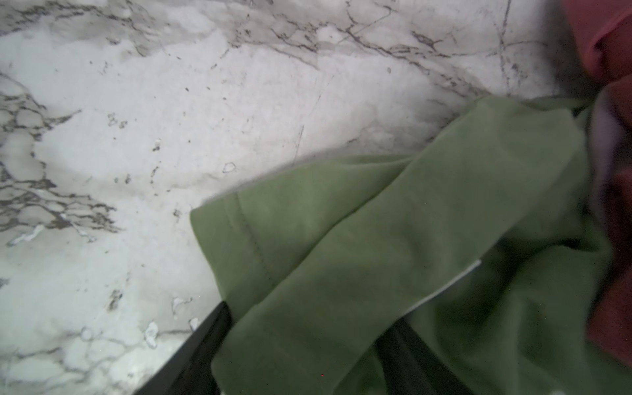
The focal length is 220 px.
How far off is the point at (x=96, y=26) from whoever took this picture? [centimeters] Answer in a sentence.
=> Along the camera's viewing axis, the point at (x=96, y=26) is 11.2 centimeters out.
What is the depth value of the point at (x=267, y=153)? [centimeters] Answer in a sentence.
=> From the viewpoint of this photo, the point at (x=267, y=153) is 10.8 centimeters away.
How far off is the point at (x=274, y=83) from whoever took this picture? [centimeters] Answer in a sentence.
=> Relative to the camera, the point at (x=274, y=83) sits at a depth of 11.3 centimeters.
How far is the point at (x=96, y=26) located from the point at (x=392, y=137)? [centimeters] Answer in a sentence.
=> The 3D distance between the point at (x=96, y=26) and the point at (x=392, y=137) comes to 15.9 centimeters.
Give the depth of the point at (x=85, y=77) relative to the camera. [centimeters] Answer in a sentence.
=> From the viewpoint of this photo, the point at (x=85, y=77) is 10.8 centimeters away.
